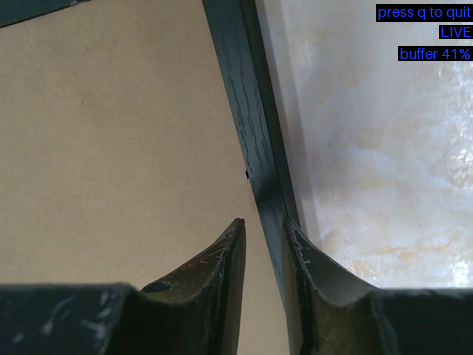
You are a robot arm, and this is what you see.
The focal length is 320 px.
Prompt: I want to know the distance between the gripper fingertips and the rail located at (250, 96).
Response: Distance is 5.8cm.

